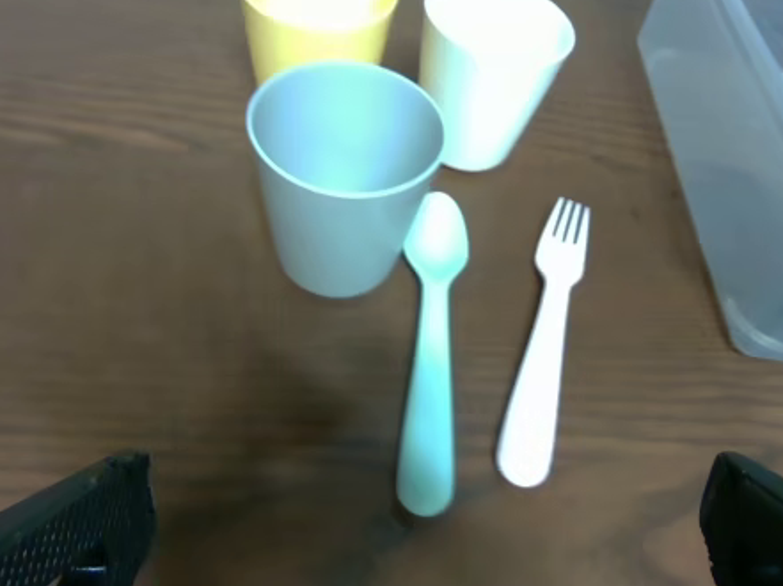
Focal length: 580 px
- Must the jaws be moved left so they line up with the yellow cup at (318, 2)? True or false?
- True
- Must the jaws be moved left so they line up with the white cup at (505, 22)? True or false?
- False
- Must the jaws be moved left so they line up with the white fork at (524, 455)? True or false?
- False
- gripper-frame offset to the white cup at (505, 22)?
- 4.6cm to the right, 6.1cm up, 26.9cm forward
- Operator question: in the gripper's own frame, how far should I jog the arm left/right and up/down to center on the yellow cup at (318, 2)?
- 5.3cm to the left, 7.0cm up
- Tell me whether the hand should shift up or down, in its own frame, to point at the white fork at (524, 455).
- Down
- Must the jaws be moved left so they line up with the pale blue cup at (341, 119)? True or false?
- True
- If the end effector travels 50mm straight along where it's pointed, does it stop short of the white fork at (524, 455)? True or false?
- True
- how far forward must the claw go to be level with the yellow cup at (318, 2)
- 26.7cm
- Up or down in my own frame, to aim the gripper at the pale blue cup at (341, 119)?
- Up
